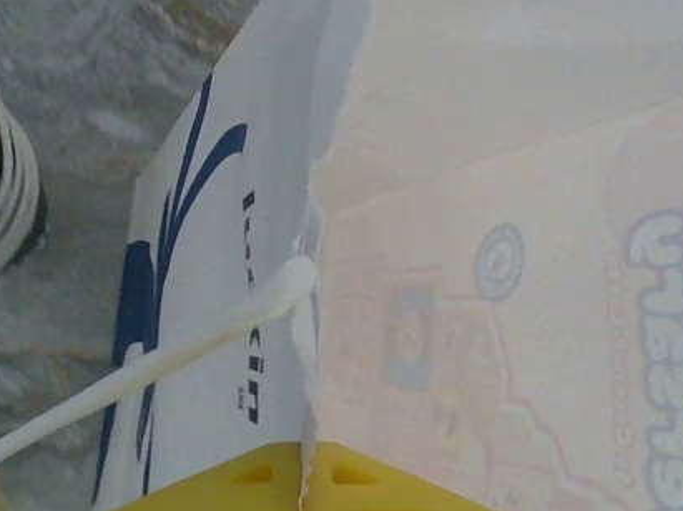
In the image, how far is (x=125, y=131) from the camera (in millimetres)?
377

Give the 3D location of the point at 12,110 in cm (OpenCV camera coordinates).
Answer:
(-19.1, -8.5, 36.2)

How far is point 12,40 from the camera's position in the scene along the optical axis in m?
0.36

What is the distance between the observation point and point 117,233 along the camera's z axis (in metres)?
0.37

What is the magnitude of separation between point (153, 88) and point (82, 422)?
199 mm

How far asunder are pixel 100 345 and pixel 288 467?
315mm

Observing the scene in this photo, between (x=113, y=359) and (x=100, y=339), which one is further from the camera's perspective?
(x=100, y=339)

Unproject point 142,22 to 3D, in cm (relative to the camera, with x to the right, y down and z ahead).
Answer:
(-12.1, -14.2, 38.4)

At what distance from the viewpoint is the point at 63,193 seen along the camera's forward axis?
1.200ft

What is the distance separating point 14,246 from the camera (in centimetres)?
26.0

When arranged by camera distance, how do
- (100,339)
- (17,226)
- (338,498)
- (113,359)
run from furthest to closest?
(100,339), (113,359), (17,226), (338,498)

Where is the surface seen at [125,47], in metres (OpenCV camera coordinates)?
(-0.130, -0.126, 0.381)

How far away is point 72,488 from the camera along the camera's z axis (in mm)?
357

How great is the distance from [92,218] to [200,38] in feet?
0.42

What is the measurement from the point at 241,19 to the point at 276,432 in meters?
0.35

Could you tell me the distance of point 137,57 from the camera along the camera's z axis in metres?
0.38

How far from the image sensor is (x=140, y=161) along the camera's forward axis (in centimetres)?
37.8

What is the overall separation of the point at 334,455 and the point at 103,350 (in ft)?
1.03

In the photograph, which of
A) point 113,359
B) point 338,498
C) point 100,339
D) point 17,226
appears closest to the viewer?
point 338,498

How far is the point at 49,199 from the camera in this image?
36.3 centimetres

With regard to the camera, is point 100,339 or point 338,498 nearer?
point 338,498

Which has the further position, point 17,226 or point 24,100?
point 24,100

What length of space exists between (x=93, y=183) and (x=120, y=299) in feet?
0.23
